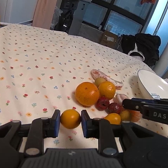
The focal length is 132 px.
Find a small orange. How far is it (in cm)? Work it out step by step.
Pixel: (70, 119)
Edge pixels: (70, 109), (70, 129)
Apparent span = 129 - 109 = 20 px
True span ~ 2.2 cm
Depth = focal length * true span / apparent span = 132 * 2.2 / 20 = 14.5 cm
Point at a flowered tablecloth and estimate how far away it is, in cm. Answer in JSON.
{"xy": [19, 73], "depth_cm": 24.8}
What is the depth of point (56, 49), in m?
0.378
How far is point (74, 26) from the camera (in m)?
2.316
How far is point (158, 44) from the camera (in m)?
1.127
